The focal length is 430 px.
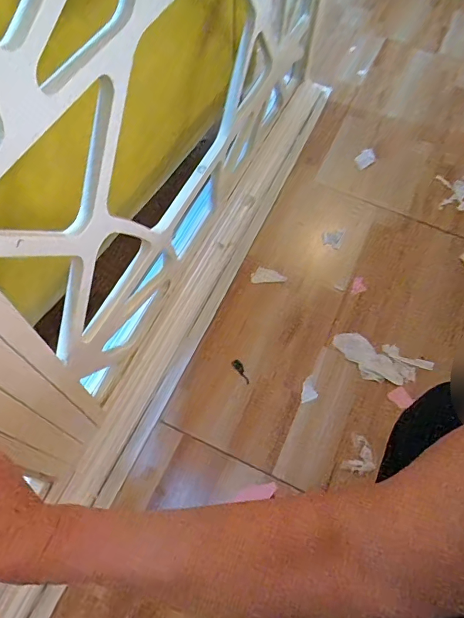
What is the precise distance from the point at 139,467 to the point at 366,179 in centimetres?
138.1

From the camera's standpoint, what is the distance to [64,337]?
1.576 feet

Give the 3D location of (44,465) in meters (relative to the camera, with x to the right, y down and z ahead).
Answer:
(-0.218, 0.183, 0.503)

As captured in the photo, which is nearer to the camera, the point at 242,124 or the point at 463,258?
the point at 242,124

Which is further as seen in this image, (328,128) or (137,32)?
(328,128)

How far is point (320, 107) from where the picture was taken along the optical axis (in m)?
1.336

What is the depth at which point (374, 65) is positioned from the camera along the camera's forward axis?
1810mm

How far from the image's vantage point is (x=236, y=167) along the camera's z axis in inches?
32.74

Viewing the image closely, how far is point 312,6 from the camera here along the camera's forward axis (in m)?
0.995

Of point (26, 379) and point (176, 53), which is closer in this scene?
point (26, 379)

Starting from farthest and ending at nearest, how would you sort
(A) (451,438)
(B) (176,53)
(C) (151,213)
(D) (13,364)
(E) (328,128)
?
(E) (328,128) > (C) (151,213) > (B) (176,53) > (D) (13,364) > (A) (451,438)

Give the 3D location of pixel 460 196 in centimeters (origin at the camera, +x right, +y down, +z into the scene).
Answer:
(59.7, -29.4, 113.2)

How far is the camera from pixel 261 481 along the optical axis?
66.3 cm

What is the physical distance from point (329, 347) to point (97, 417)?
0.412 metres

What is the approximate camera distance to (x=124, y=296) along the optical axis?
584 mm

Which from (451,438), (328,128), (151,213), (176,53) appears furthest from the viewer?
(328,128)

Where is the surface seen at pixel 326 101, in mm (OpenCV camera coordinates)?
(292, -640, 1331)

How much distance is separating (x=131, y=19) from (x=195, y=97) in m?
0.438

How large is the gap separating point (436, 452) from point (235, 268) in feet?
1.822

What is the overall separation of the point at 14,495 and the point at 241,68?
0.686m

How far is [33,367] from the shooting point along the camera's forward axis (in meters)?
0.402

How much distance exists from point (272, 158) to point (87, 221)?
803 mm

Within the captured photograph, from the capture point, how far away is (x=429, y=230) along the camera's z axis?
3.379 ft
